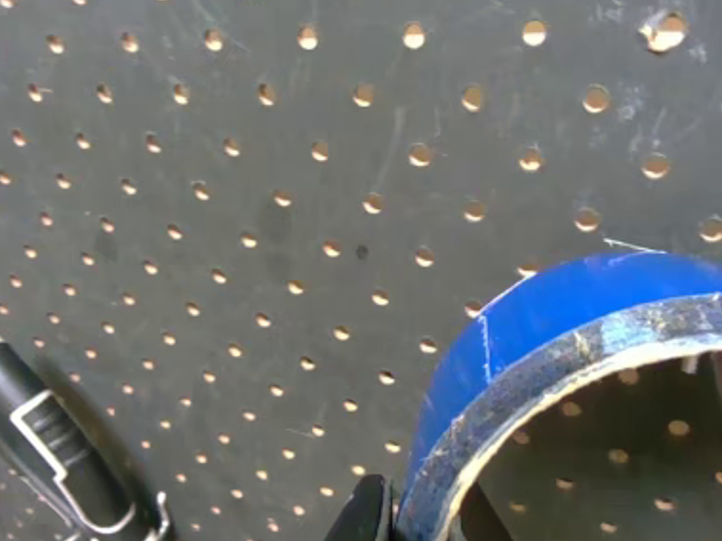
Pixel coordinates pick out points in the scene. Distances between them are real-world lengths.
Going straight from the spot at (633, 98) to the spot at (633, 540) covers 4.7 inches.
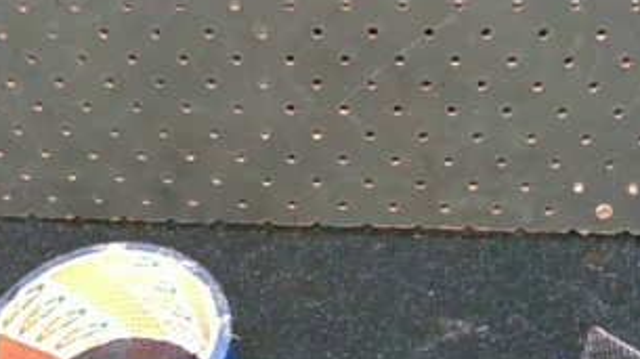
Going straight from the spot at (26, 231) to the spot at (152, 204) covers 2.8 inches.
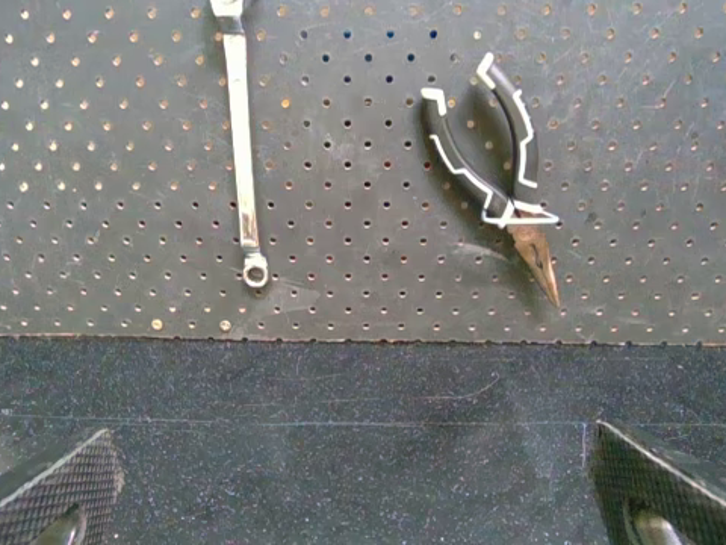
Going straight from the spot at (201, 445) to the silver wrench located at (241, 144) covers 7.3 inches.
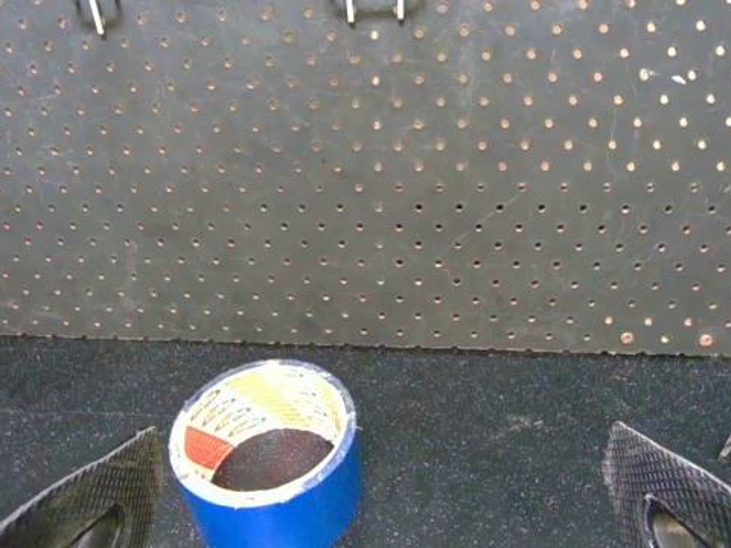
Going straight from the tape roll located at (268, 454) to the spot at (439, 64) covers 9.6 inches.
